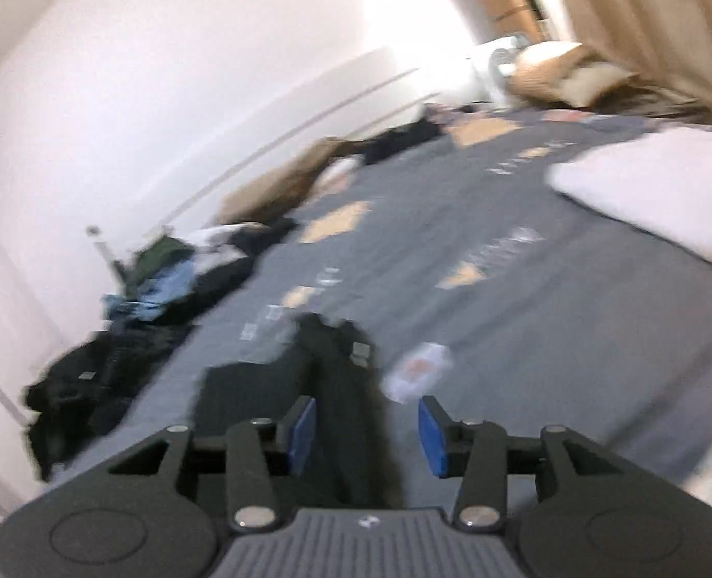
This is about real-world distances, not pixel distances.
the spot at 438,4–the spot at 162,73 distance: 1.54 m
the spot at 235,177 / the spot at 155,194 distance: 0.49 m
the spot at 399,216 z-depth: 0.77 m
range to the spot at 155,194: 1.88 m
